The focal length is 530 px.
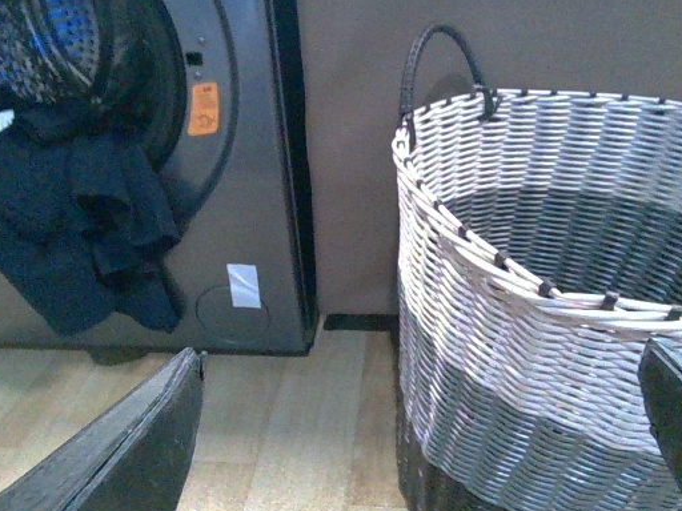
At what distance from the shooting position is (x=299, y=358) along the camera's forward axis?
2.956ft

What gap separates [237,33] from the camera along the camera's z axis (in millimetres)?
600

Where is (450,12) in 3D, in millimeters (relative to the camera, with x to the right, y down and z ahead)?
(118, -260, 553)

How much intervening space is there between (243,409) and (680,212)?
651mm

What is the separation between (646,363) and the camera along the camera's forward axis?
0.098m

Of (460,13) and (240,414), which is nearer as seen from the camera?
(460,13)

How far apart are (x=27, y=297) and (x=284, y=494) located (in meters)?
0.432

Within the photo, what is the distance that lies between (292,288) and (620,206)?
0.453 m

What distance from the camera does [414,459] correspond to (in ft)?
1.777

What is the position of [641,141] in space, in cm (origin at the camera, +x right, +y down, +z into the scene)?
(34.1, -12.9, 58.0)

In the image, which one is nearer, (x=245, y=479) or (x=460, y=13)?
(x=460, y=13)

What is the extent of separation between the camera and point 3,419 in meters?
0.859

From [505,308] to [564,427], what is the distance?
0.108 m

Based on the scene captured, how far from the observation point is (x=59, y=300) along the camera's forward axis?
735 millimetres

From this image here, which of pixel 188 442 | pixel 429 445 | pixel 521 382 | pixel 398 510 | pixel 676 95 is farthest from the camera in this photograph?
pixel 398 510

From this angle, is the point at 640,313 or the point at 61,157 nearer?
the point at 640,313

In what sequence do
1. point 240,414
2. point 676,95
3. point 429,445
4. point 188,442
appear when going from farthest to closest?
1. point 240,414
2. point 676,95
3. point 429,445
4. point 188,442

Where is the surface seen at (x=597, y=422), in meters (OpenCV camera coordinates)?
(0.175, 0.114, 0.355)

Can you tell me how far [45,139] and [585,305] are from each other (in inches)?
26.92

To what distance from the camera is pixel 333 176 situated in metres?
0.697

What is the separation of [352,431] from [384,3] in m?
0.573

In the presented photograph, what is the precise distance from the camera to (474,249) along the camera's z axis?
1.108 feet

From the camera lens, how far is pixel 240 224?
2.414 feet
